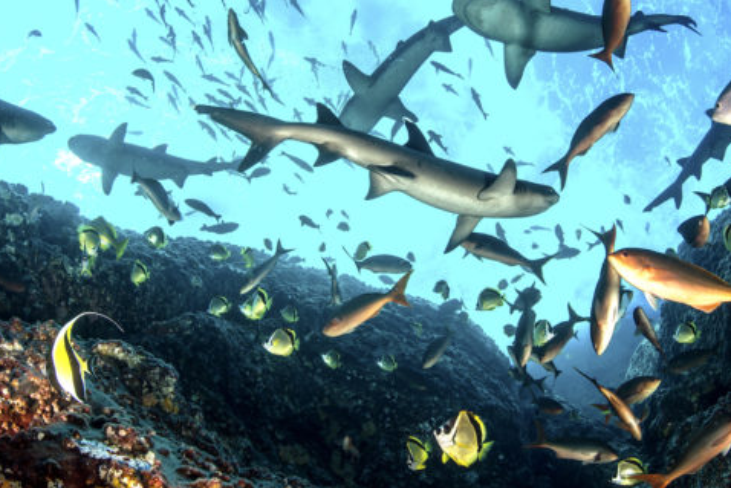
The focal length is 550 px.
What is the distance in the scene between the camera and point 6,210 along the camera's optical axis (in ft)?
29.2

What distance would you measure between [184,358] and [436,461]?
136 inches

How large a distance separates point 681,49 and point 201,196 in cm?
5162

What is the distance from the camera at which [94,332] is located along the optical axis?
824 cm

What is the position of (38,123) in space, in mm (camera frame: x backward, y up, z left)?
(-6395, 1424, 3706)

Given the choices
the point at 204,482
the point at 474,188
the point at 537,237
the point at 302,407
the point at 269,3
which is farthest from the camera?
the point at 537,237

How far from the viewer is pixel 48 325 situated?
4.87 m

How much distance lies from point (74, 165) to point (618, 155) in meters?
54.1

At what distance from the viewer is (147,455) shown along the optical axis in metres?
3.29

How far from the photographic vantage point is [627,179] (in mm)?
48922

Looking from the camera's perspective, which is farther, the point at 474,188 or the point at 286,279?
the point at 286,279

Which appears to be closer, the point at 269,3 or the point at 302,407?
the point at 302,407

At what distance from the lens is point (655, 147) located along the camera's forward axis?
4380 cm

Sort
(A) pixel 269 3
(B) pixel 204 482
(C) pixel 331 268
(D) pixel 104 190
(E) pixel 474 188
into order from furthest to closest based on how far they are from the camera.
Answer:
(A) pixel 269 3, (D) pixel 104 190, (C) pixel 331 268, (E) pixel 474 188, (B) pixel 204 482

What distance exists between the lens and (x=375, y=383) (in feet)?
27.0

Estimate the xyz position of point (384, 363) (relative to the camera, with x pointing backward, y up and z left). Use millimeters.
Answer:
(-7899, -1610, -302)

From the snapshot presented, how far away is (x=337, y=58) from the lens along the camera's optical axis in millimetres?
43906

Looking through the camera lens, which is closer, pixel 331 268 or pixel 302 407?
pixel 302 407

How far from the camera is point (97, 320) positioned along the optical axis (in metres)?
8.53

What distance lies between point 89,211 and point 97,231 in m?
65.1

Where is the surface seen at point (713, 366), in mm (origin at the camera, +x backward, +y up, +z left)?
(-7132, -1573, -4599)

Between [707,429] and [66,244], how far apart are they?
8801 mm

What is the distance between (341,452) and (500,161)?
48.8 meters
